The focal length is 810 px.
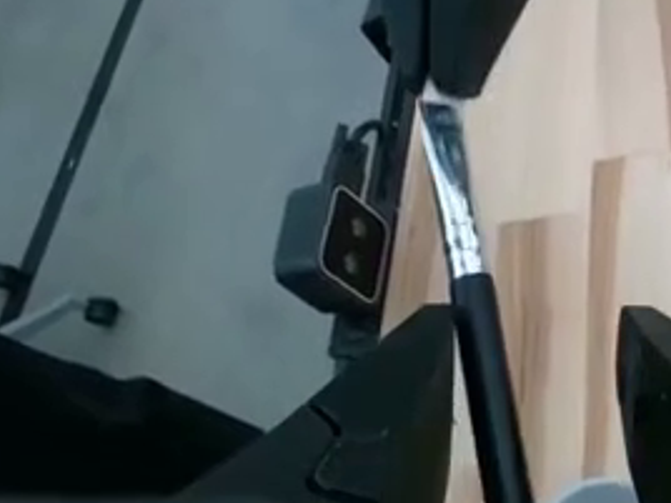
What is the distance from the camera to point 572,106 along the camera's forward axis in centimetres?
37.3

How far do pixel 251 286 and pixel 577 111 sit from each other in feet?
4.185

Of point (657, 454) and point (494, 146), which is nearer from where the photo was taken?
point (657, 454)

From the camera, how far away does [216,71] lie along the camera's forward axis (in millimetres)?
1984

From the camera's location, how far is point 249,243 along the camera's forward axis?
166.7cm

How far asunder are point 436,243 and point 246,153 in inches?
56.99

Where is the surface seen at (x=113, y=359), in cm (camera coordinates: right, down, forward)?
(-43.2, 21.2, 172.4)

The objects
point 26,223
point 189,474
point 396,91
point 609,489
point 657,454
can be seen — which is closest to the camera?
point 657,454

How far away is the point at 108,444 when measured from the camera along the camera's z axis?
97.1 centimetres

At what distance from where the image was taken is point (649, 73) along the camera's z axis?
0.357 meters

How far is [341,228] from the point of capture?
0.358m

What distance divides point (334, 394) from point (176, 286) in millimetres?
1672

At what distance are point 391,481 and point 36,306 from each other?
198.7cm

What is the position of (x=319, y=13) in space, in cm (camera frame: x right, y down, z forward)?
(-3.4, -55.3, 188.6)

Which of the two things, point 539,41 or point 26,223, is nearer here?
point 539,41

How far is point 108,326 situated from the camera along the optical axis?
1.777 metres

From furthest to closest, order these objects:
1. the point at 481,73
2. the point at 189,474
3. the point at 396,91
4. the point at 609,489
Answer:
the point at 189,474 → the point at 396,91 → the point at 609,489 → the point at 481,73

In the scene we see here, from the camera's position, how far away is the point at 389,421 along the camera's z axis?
7.3cm

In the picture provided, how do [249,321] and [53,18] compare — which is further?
[53,18]

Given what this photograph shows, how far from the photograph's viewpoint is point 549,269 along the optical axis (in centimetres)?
34.3

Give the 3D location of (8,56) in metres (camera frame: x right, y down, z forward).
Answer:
(-0.962, -0.588, 2.564)

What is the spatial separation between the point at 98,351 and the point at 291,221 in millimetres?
1479

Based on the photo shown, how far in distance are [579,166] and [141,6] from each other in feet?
7.033
